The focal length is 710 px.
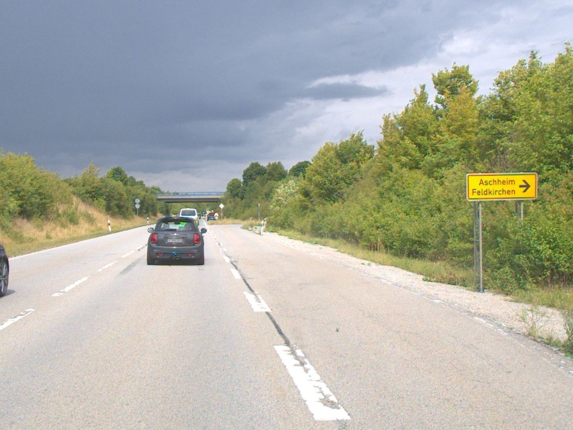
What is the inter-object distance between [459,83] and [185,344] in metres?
31.4

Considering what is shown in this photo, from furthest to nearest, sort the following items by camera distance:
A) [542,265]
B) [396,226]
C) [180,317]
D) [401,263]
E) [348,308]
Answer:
[396,226], [401,263], [542,265], [348,308], [180,317]

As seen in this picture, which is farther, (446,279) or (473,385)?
(446,279)

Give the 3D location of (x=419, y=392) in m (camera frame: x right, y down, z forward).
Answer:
(1.18, 1.51, 6.48)

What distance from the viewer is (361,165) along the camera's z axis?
55.2 m

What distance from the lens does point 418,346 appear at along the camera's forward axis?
28.1 feet

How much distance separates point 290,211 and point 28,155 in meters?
24.3

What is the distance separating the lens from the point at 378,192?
35.4 meters

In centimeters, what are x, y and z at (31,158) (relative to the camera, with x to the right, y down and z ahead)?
(-2143, -451, 5884)

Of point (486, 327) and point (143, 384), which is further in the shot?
point (486, 327)

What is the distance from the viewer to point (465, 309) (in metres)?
12.0

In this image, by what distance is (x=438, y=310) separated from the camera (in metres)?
11.9

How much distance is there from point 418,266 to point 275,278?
7706 millimetres

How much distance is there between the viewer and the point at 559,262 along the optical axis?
53.5ft

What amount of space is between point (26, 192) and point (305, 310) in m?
39.2

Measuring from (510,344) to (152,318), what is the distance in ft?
16.7

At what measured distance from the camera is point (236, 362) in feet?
24.6

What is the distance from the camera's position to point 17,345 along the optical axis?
8285mm

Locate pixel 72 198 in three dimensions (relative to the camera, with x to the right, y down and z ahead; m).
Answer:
(-21.63, -1.56, 71.31)

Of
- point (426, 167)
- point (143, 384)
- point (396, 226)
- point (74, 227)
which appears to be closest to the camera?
point (143, 384)

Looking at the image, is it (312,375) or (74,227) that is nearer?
(312,375)

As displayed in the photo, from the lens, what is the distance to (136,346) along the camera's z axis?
8350 mm

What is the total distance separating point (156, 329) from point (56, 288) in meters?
6.13
